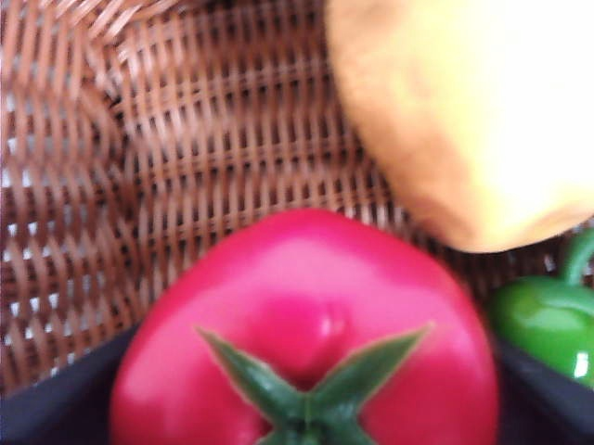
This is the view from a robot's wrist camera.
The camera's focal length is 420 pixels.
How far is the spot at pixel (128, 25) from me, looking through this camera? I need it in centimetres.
Looks like 13.8cm.
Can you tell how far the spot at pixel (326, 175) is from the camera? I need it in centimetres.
About 14.1cm.
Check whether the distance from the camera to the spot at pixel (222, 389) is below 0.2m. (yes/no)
Yes
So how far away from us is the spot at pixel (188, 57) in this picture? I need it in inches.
Somewhere near 5.5in.
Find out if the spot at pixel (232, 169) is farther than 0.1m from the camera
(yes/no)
Yes
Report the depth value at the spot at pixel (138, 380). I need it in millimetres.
76mm from the camera.
